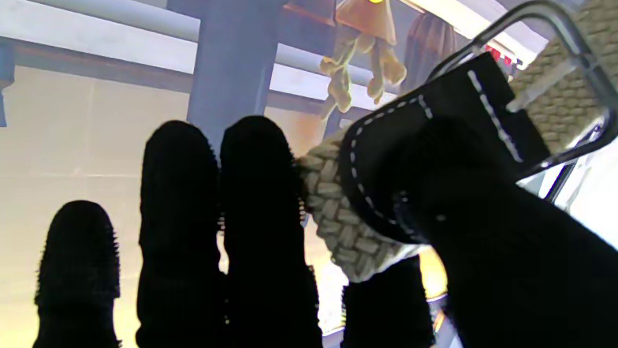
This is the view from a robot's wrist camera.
Question: What's the camera's distance to pixel <261, 109>?
Answer: 44.1cm

Question: From where the camera sits, does pixel <241, 31> lie nearer than pixel <183, 182>? Reply YES or NO.
Answer: NO

Question: What's the camera depth reading for pixel <303, 38>?
Answer: 45.4cm

Question: What's the z-distance of pixel <101, 305> from the camera?
Answer: 10.1cm

Question: How far into the scene is pixel <294, 125>, counting from the camera?
Answer: 48.1cm

